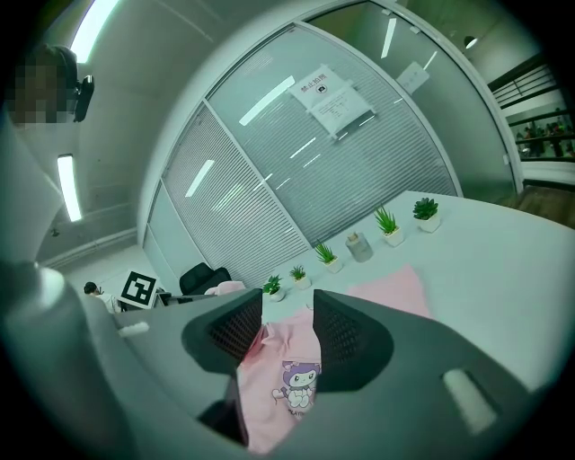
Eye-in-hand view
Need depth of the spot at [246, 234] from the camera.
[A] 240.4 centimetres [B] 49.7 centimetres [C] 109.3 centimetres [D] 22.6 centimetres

C

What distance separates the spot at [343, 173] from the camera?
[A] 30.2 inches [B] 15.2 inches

A

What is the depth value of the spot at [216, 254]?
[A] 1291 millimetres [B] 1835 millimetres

A

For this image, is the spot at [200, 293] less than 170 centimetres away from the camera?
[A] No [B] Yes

B

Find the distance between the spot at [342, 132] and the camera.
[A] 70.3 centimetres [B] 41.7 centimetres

A

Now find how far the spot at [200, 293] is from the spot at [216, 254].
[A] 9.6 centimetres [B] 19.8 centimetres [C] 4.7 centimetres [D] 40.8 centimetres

D

